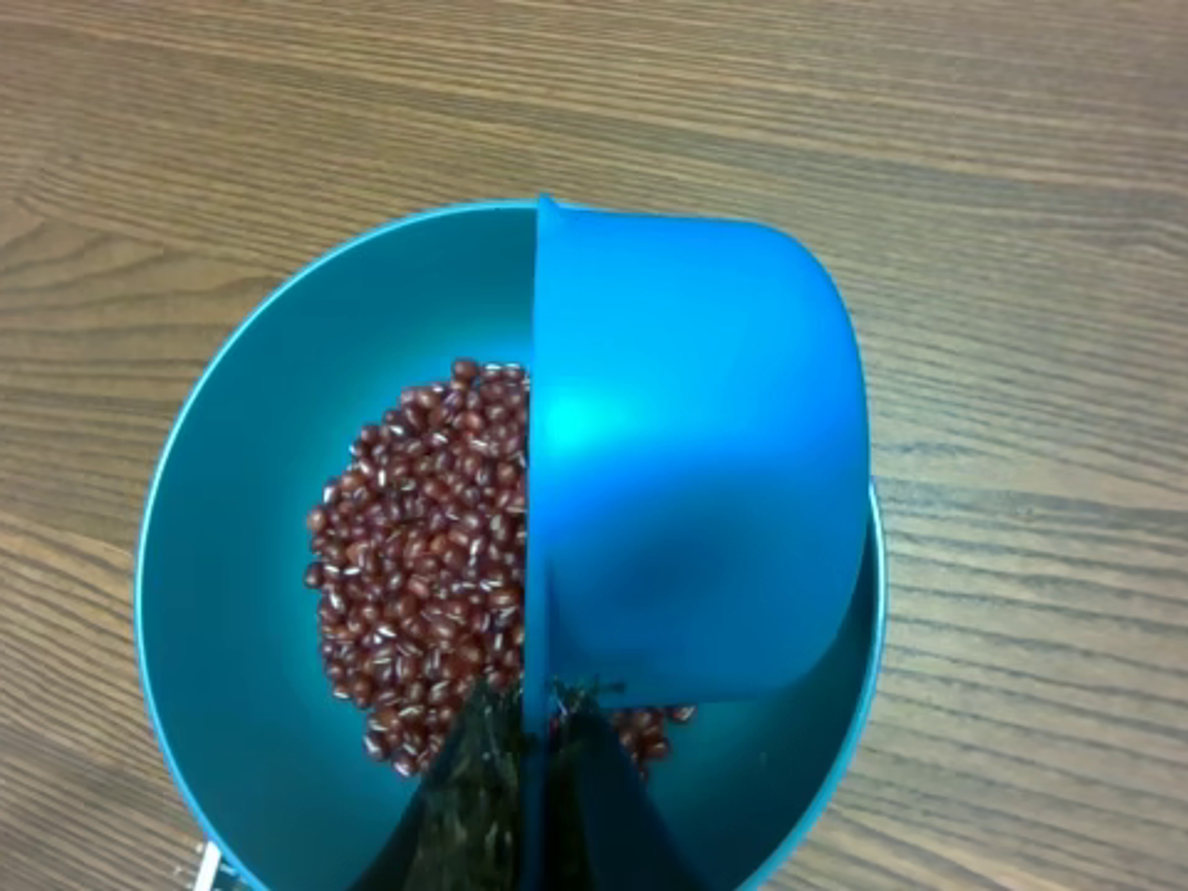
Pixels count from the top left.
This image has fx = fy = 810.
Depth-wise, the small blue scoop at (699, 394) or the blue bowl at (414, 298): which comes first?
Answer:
The small blue scoop
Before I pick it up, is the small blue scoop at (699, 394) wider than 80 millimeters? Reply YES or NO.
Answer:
NO
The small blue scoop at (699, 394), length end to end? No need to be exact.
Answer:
71 millimeters
